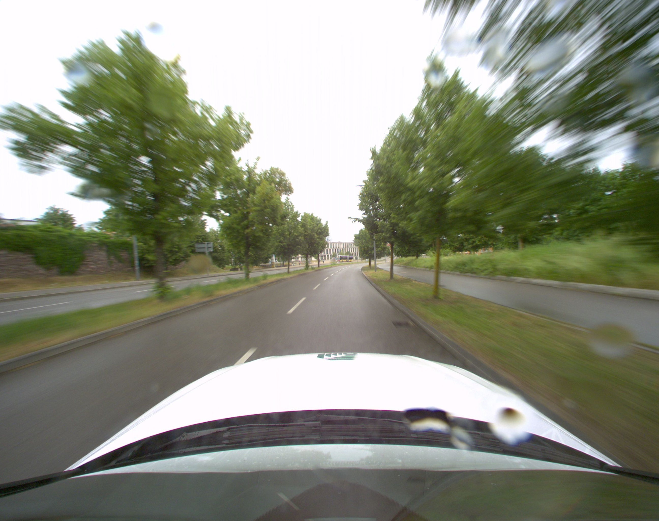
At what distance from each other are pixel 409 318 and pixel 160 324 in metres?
6.09

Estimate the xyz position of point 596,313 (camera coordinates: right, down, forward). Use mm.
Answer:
(5623, 1148, 5285)

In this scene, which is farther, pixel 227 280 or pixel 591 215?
pixel 227 280

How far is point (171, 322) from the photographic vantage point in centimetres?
617

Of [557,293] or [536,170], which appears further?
[557,293]

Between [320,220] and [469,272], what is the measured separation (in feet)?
77.5

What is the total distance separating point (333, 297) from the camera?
993 cm

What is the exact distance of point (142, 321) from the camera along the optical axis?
19.5ft

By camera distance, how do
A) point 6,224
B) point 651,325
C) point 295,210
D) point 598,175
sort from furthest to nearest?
point 295,210 → point 6,224 → point 651,325 → point 598,175

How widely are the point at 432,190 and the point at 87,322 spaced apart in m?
8.70

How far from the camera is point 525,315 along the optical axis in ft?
18.2

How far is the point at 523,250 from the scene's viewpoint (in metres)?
13.1

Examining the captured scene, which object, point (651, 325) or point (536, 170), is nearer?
point (536, 170)

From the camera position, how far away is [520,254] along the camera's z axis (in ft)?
42.8

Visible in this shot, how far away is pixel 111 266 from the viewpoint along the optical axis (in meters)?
21.7

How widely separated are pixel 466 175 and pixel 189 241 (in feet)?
34.9

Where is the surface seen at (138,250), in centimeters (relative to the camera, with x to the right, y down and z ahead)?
(-1821, -73, 2293)

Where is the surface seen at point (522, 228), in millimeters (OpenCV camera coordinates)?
(5222, -834, 6833)

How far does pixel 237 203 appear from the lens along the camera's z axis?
1521 cm

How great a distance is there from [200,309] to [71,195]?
15.8 feet

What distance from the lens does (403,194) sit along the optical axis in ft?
26.5

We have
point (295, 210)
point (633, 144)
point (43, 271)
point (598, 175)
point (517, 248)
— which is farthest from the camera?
point (295, 210)

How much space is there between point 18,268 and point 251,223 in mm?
15050
